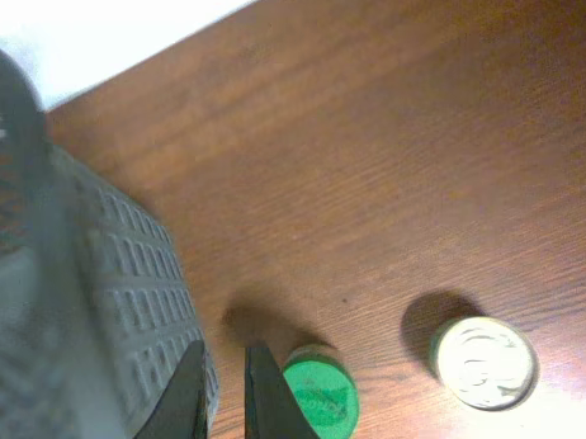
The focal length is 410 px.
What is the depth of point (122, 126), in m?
0.475
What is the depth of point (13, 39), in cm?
37.9
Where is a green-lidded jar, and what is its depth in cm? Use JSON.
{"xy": [316, 374], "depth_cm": 31.0}
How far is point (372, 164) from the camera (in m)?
0.407
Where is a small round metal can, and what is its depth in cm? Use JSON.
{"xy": [482, 352], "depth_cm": 33.4}
